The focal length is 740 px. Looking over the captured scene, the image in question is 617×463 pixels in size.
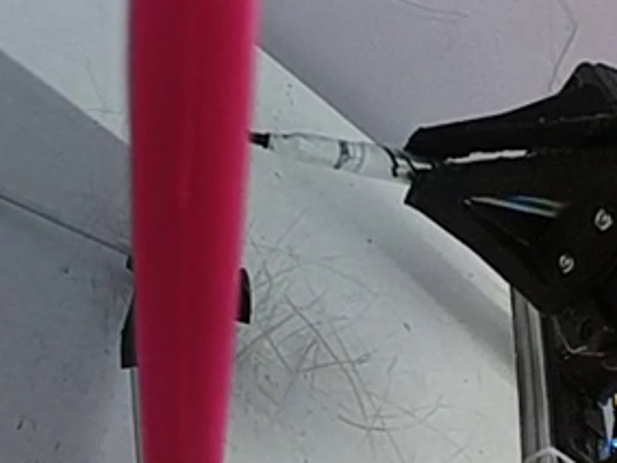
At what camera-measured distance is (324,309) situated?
0.486 metres

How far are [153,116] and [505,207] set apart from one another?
0.210 m

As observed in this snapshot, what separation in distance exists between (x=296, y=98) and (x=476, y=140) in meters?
0.458

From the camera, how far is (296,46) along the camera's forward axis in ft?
2.328

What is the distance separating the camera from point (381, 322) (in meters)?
0.521

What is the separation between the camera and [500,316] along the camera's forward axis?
0.668 metres

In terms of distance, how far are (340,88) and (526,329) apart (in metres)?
0.294

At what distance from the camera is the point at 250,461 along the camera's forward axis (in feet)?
1.189

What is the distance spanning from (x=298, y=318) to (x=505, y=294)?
0.311m

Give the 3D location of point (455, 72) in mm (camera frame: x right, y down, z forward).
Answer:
(144, -150, 695)

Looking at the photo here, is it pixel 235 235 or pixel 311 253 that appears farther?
pixel 311 253

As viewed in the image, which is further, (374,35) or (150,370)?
(374,35)

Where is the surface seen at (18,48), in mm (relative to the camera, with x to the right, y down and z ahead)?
(-186, -117, 440)

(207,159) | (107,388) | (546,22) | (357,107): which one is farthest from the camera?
(357,107)

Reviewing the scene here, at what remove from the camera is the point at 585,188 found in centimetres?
22.0

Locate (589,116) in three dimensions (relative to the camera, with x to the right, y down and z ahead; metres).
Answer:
(0.096, -0.037, 0.238)

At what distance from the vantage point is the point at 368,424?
44.2 centimetres

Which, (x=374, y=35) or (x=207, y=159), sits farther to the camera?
(x=374, y=35)

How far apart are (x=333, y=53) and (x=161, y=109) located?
68.6cm

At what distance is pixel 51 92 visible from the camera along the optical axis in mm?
436

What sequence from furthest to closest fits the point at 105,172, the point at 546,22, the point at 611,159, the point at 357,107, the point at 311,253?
the point at 357,107, the point at 546,22, the point at 311,253, the point at 105,172, the point at 611,159

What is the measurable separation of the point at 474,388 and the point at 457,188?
0.363 meters

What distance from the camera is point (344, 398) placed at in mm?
442
